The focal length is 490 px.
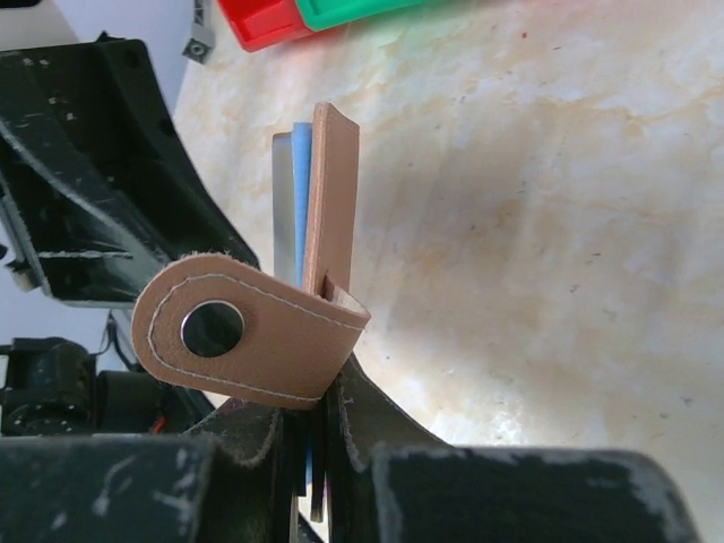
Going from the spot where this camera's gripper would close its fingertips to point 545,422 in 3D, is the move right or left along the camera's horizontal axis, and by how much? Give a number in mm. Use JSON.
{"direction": "right", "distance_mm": 88}

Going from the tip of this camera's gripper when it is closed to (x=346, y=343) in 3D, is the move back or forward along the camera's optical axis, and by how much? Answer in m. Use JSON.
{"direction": "back", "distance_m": 0.055}

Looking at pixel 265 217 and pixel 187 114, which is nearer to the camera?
pixel 265 217

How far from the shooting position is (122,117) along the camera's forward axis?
20.3 centimetres

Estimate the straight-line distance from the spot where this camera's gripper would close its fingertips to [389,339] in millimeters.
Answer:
132

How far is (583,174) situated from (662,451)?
0.11 metres

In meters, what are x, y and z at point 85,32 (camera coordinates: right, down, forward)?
(-0.370, -0.320, 0.627)

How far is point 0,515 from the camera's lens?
0.095 feet

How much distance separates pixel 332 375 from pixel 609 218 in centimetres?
15.1

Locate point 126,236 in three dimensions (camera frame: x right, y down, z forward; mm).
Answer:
(-89, -13, 178)

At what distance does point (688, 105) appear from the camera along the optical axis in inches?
7.23

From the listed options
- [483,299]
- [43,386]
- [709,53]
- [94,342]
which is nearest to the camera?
[709,53]

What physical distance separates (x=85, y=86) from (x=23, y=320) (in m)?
0.62

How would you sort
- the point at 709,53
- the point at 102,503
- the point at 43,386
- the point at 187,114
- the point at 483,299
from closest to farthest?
1. the point at 102,503
2. the point at 709,53
3. the point at 483,299
4. the point at 43,386
5. the point at 187,114

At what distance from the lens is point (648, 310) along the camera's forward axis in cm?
18.1

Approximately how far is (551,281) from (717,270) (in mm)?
57

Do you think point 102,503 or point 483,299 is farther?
point 483,299

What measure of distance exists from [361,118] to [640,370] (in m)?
0.23

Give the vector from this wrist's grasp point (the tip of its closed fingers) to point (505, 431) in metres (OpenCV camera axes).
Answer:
(0.075, 0.047, 0.065)

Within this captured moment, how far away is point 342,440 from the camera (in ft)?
0.24

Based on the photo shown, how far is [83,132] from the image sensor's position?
0.633ft

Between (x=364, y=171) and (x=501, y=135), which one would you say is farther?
(x=364, y=171)

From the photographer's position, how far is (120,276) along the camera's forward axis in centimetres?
19.5

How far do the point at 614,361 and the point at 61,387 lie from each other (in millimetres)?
421

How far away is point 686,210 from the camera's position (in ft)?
0.58

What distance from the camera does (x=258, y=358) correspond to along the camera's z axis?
84 millimetres

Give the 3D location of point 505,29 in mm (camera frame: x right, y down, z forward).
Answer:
(73, -123, 254)
